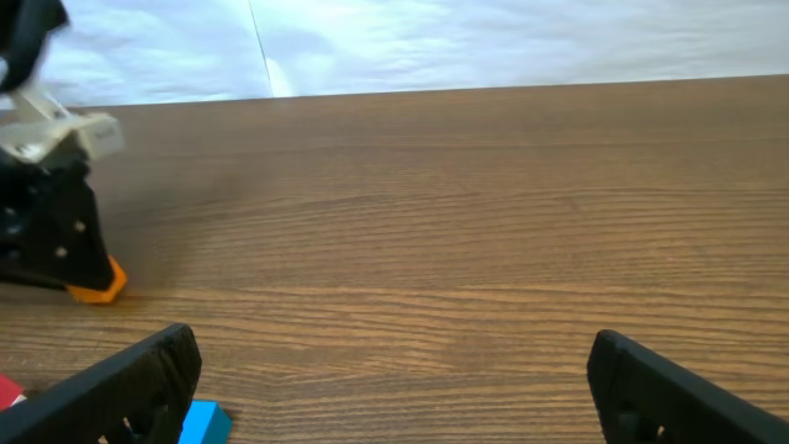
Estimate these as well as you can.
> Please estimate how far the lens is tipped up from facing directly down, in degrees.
50
